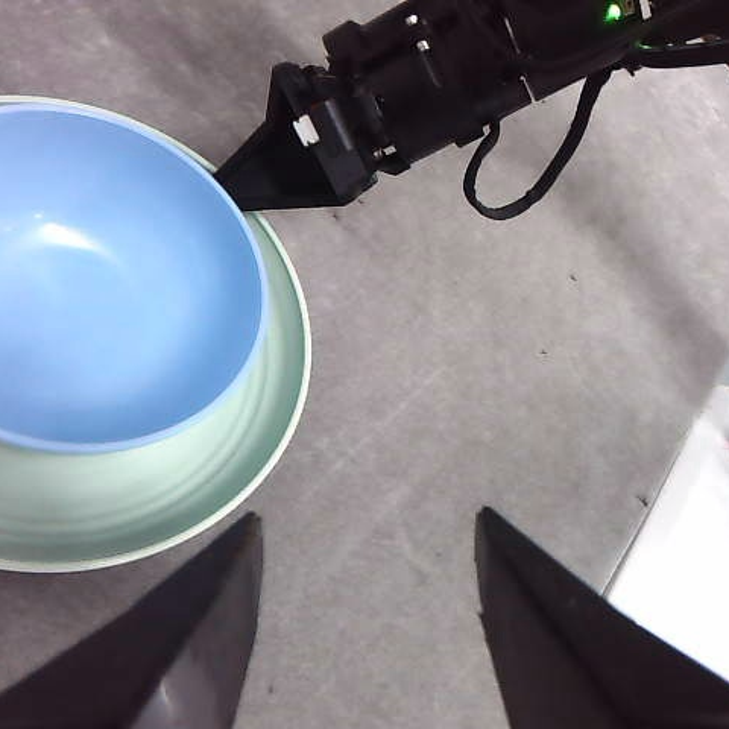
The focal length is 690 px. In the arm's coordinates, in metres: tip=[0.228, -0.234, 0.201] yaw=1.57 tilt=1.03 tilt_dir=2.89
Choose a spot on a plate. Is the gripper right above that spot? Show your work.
Plate: at (102, 509)
Where the gripper would land: (190, 702)
Error right in the picture ≈ -0.046 m
Error up in the picture ≈ 0.056 m
Picture right, in the arm's axes = (cos(yaw), sin(yaw)) = (cos(1.57), sin(1.57)) = (0.001, 1.000)
Picture up, in the arm's axes = (-sin(yaw), cos(yaw)) = (-1.000, 0.001)
Move = error right × picture right + error up × picture up = -0.046 × (0.001, 1.000) + 0.056 × (-1.000, 0.001) = (-0.056, -0.046) m
New position = tip + move = (0.228, -0.234) + (-0.056, -0.046) = (0.172, -0.280) m
Distance to move = √((-0.056)² + (-0.046)²) = 0.072 m
Lined up (within 0.02 m)? 0.072 ≥ 0.02, so no
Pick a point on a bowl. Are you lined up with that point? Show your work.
Bowl: at (55, 272)
Where the gripper would land: (190, 702)
Error right in the picture ≈ -0.085 m
Error up in the picture ≈ 0.151 m
Picture right, in the arm's axes = (cos(yaw), sin(yaw)) = (cos(1.57), sin(1.57)) = (0.001, 1.000)
Picture up, in the arm's axes = (-sin(yaw), cos(yaw)) = (-1.000, 0.001)
Move = error right × picture right + error up × picture up = -0.085 × (0.001, 1.000) + 0.151 × (-1.000, 0.001) = (-0.151, -0.085) m
New position = tip + move = (0.228, -0.234) + (-0.151, -0.085) = (0.077, -0.319) m
Distance to move = √((-0.151)² + (-0.085)²) = 0.173 m
Lined up (within 0.02 m)? 0.173 ≥ 0.02, so no
